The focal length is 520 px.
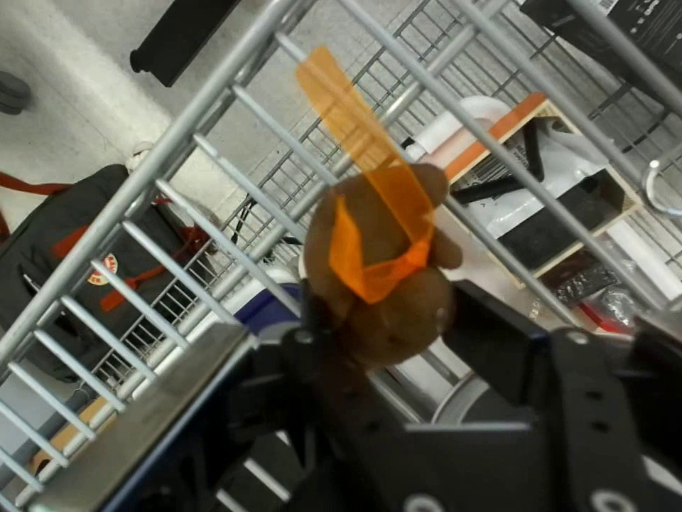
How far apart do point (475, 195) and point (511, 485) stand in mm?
494

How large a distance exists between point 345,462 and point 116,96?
0.94 m

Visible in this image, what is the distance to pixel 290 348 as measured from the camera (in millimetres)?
119

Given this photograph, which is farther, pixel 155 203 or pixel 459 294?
pixel 155 203

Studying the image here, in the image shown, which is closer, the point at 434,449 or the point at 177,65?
the point at 434,449

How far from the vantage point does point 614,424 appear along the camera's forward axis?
9.2 centimetres

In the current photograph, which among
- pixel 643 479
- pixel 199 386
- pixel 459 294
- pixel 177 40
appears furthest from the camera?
pixel 177 40

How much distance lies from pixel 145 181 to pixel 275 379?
0.09 metres

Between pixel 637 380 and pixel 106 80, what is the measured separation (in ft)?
3.13

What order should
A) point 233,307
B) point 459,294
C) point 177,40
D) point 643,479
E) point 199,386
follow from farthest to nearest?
point 177,40 > point 233,307 > point 459,294 > point 199,386 > point 643,479

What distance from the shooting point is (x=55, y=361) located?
0.88 meters

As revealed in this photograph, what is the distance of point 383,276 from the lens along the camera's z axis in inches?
5.10

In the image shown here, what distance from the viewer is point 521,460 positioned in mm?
91

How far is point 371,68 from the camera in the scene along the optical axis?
78.6cm

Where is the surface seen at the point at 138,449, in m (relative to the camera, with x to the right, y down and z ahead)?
(-0.033, 0.031, 0.082)

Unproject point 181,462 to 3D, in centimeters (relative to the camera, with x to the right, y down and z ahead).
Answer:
(-2.7, 3.5, 8.6)

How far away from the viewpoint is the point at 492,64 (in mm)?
717

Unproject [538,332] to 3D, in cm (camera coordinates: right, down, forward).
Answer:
(4.8, 1.9, 13.0)

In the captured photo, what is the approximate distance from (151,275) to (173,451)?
2.712 ft

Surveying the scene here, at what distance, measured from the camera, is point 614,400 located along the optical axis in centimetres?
10.0

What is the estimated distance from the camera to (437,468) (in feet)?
0.26

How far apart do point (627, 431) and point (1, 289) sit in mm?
998
